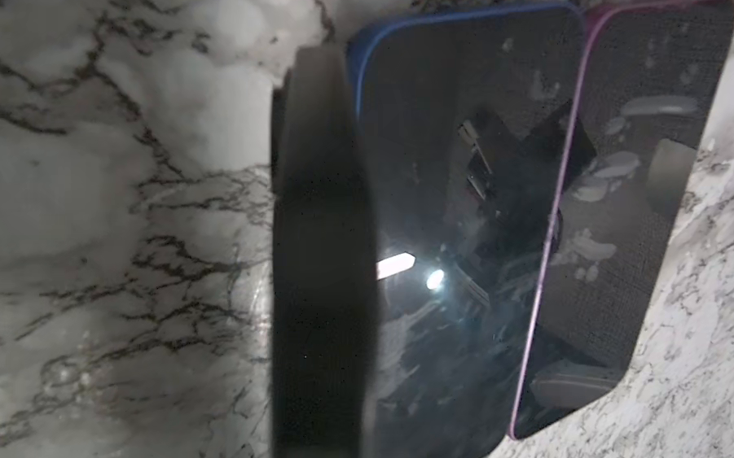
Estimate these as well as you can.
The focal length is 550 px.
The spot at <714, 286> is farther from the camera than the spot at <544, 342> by 8.5 centimetres.
